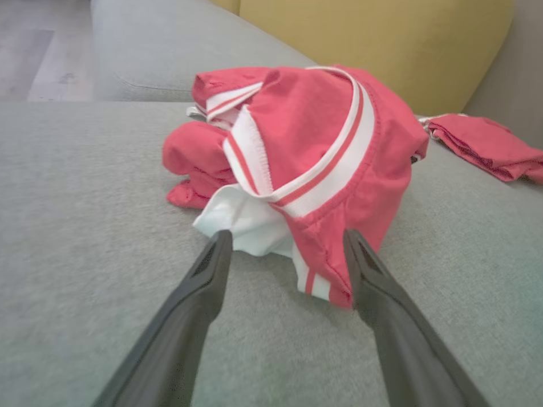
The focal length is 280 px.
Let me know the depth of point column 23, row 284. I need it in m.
0.12 m
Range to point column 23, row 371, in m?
0.10 m
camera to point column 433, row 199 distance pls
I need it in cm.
25 cm
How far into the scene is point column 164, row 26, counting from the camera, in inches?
26 in
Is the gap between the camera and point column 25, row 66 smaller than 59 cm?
No
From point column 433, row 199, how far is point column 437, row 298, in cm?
12 cm
